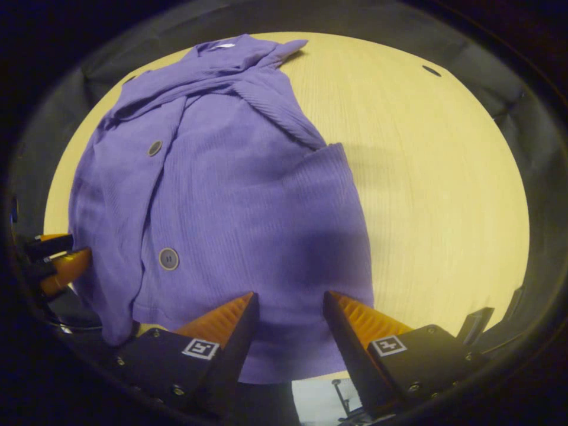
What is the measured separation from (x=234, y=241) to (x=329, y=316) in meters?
0.094

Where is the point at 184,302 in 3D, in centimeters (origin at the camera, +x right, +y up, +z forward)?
(-8.3, -8.3, 12.5)

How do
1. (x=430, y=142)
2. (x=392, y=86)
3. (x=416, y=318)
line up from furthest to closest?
(x=392, y=86)
(x=430, y=142)
(x=416, y=318)

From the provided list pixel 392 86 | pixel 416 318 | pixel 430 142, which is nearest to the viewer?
pixel 416 318

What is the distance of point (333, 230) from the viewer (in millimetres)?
129

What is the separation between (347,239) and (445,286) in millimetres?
124

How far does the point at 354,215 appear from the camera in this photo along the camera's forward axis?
128mm

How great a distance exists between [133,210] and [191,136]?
0.101 meters

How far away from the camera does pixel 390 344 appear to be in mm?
56

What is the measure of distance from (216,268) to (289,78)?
26.6cm

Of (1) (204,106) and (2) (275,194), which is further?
(1) (204,106)

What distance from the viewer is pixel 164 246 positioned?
137 millimetres

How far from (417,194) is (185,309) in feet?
0.768

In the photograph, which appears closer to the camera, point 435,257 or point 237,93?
point 435,257

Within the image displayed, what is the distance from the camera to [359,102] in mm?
176

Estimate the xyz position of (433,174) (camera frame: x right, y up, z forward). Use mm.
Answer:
(153, 46, 148)

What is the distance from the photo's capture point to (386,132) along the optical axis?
0.534 ft

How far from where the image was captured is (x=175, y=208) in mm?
144

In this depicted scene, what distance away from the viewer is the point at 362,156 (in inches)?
6.11

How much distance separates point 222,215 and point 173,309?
0.104 m

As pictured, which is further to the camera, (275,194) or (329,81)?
(329,81)

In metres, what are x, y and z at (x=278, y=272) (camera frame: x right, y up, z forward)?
(-0.004, -0.049, 0.132)

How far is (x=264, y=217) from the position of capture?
0.139 meters
